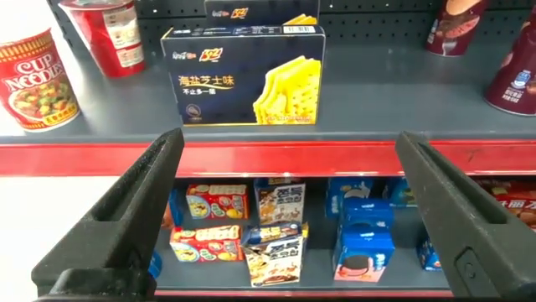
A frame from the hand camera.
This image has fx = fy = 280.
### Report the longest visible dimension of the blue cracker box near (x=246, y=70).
Roughly 6.2 inches

